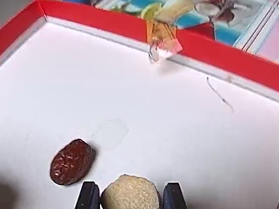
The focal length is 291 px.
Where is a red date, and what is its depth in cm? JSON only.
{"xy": [72, 160], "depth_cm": 15.6}
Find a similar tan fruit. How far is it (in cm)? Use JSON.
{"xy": [132, 205], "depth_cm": 11.2}
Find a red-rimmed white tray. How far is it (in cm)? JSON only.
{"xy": [229, 75], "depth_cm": 18.5}
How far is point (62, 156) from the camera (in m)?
0.16
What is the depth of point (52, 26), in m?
0.26
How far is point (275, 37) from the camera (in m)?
0.21
